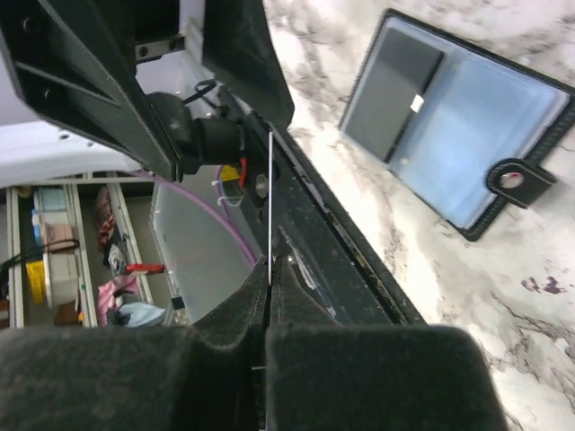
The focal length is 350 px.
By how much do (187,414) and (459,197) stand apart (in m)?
0.236

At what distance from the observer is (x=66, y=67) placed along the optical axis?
0.148m

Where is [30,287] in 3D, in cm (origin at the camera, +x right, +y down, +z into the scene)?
(-139.9, 37.5, 187.0)

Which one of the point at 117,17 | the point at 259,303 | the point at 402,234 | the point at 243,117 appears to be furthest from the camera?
the point at 243,117

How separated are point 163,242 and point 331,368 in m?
0.940

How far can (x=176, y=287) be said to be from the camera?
0.843 metres

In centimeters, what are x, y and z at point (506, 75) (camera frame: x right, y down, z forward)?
(12.6, -8.3, 20.3)

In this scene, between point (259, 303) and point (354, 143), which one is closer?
point (259, 303)

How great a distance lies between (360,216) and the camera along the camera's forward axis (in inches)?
12.83

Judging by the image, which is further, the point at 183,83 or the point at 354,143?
the point at 183,83

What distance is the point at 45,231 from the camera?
2076mm

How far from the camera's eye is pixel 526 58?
0.661 feet

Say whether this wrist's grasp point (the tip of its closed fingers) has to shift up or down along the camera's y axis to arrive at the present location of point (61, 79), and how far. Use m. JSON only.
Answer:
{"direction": "up", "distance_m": 0.077}

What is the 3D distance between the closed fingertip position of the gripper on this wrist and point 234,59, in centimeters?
12.4

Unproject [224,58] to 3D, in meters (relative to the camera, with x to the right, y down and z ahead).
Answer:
(-0.039, -0.093, 0.204)

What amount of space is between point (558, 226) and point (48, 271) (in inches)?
87.72

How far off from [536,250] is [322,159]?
0.208 meters

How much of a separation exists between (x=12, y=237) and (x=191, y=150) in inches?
85.72

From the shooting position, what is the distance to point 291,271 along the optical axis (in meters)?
0.125

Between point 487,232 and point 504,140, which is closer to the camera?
point 504,140

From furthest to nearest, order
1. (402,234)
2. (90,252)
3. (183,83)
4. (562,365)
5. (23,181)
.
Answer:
(90,252) → (183,83) → (23,181) → (402,234) → (562,365)

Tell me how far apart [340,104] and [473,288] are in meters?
0.196

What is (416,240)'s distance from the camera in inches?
10.93

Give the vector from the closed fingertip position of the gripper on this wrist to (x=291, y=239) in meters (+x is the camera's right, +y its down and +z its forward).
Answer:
(0.007, 0.006, 0.270)

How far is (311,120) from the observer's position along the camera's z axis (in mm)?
371

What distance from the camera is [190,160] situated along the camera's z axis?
42.7 centimetres

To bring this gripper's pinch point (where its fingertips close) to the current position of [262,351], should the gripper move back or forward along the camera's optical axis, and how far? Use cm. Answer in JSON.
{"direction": "back", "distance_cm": 10.7}
